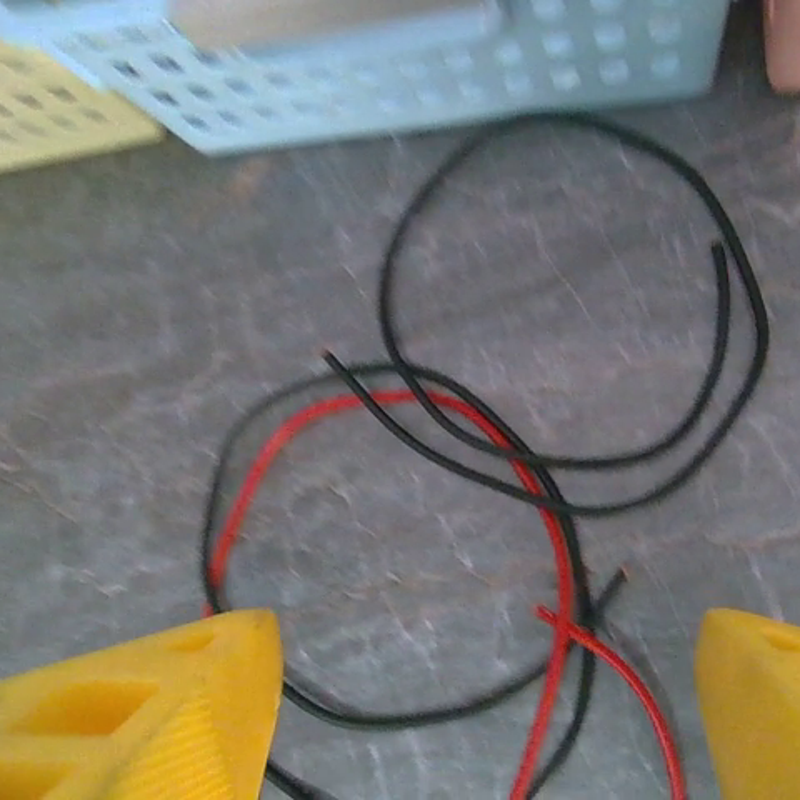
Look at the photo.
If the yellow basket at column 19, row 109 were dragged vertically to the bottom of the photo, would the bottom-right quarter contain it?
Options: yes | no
no
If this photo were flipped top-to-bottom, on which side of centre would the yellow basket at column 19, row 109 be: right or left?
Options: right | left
left
